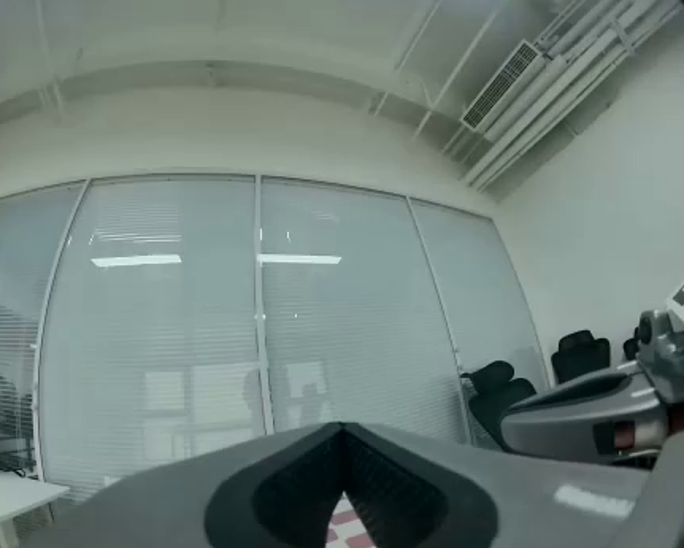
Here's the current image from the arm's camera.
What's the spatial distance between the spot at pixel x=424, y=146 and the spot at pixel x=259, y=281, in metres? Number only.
2.147
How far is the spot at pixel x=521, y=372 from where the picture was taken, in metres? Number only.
1.417
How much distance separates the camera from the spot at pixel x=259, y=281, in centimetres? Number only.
106.4
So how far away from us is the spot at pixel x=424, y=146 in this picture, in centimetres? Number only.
225.1
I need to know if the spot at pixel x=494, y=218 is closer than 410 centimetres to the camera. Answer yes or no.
Yes
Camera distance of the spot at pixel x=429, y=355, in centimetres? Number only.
120.3
